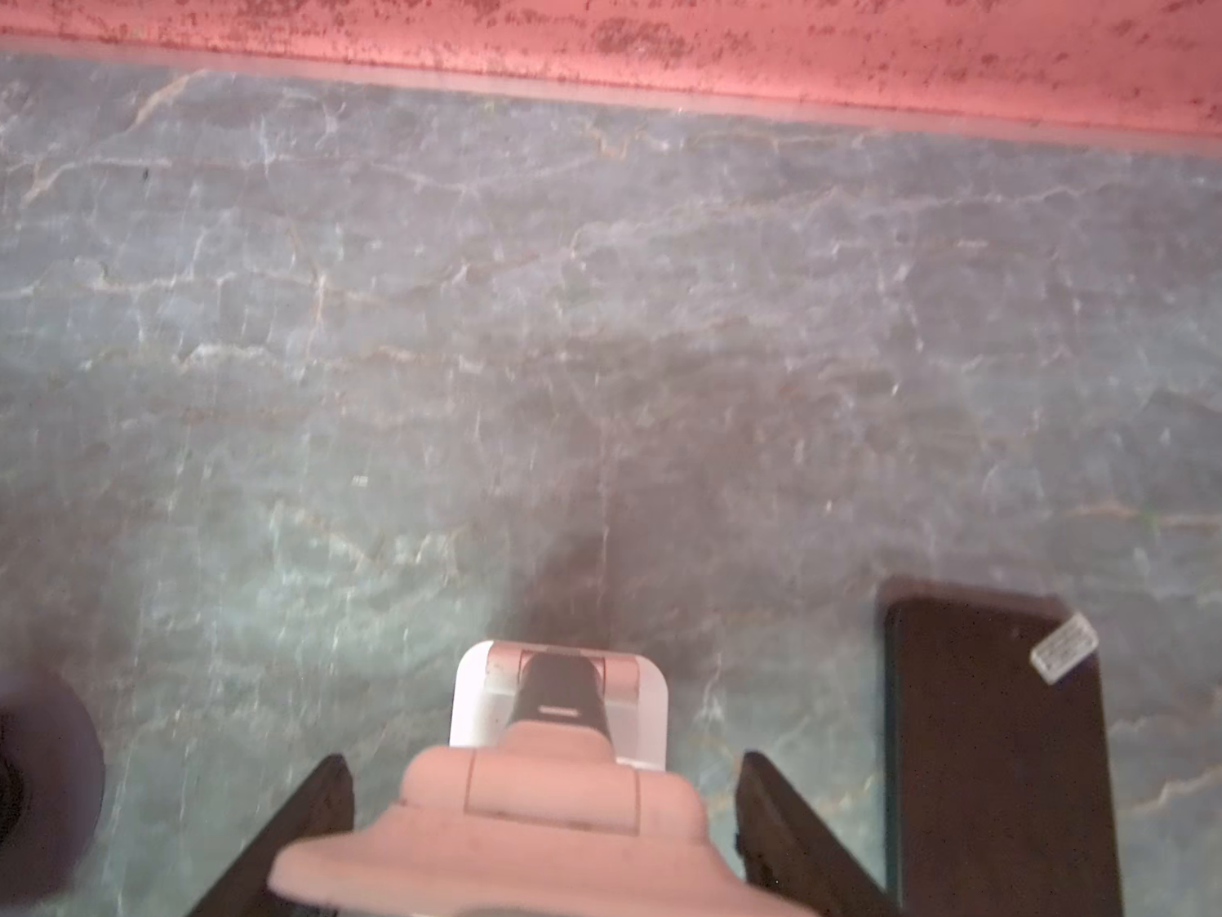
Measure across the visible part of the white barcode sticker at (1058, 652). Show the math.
Actual span ≈ 2.6 cm
Edge pixels: (1037, 670), (1091, 627)
Apparent span = √((1091 − 1037)² + (670 − 627)²) = 69 px
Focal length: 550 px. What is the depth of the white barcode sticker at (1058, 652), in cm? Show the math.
Distance from the camera = focal length × actual span / apparent span = 550 × 2.6 / 69 = 20.7 cm
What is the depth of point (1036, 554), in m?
0.223
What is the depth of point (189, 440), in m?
0.244
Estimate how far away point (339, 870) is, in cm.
6.1
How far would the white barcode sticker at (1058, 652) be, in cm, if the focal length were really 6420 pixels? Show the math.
Distance from the camera = focal length × actual span / apparent span = 6420 × 2.6 / 69 = 241.9 cm
